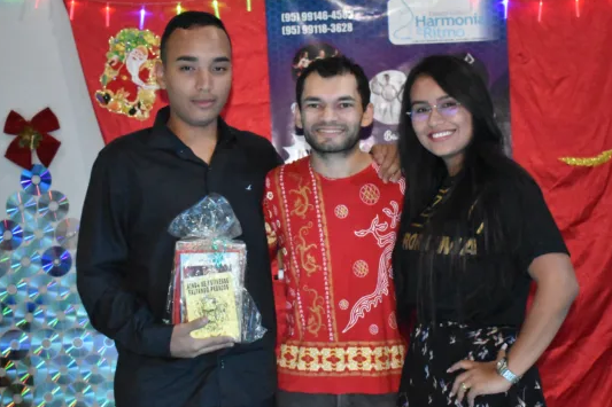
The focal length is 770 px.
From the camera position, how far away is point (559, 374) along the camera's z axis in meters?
3.03

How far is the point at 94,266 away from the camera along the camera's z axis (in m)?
1.95

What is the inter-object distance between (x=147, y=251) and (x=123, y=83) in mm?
1212

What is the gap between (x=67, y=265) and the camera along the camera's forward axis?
313 cm

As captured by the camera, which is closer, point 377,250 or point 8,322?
point 377,250

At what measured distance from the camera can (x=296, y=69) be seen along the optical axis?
9.87 ft

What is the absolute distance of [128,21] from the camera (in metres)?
2.98

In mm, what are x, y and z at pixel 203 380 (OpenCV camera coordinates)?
(-256, 443, 1946)

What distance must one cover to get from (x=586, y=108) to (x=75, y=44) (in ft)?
6.68

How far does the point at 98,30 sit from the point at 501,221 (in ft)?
6.17

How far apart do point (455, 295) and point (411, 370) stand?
0.74 ft

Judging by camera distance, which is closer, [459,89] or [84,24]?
[459,89]

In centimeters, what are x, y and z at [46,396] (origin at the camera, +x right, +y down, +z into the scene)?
(-104, 78, 314)

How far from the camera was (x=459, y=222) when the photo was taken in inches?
70.3

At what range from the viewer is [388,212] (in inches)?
78.9

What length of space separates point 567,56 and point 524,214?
153cm

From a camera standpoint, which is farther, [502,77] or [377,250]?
[502,77]

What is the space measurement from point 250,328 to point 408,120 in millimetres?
673

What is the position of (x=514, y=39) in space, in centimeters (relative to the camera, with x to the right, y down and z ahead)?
(83, -65, 302)

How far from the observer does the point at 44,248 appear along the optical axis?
3134 mm

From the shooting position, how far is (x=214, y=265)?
1.82m
